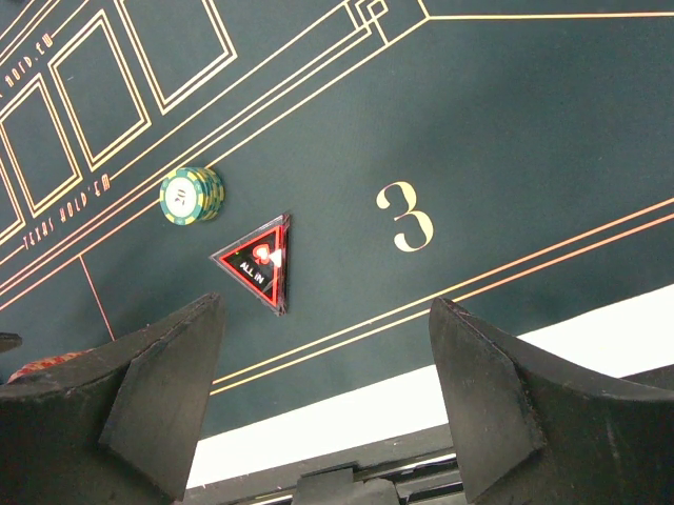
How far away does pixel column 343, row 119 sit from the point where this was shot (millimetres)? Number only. 265
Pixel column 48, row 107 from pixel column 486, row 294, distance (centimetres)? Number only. 39.8
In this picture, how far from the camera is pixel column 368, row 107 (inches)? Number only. 10.2
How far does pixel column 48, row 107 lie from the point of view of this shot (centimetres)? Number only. 36.7
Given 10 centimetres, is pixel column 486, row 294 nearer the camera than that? No
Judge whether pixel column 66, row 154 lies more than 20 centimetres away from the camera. Yes
